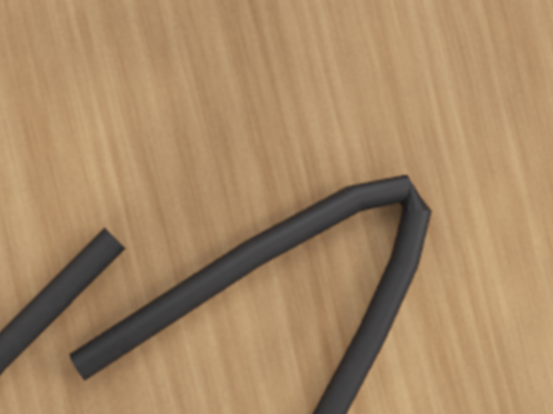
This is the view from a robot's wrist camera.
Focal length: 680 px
[request] Give the depth of the spot at pixel <342, 125> relative to the camera.
[reply] 147mm
[request] Does the gap between the lens and the spot at pixel <259, 256> exceed 93mm? True or false?
[reply] True
[request] How much is the distance from the spot at pixel <342, 125> to the spot at pixel <107, 236>?
[reply] 55mm
[request] Tell me the distance between the camera and the spot at pixel <112, 55>.
[reply] 134mm
[request] I need the actual distance from the spot at pixel <42, 83> to the spot at pixel <2, 35>, not the on-screen one.
[reply] 12mm
[request] How far off is the spot at pixel <9, 132> from whoever took this picture?
[reply] 128mm
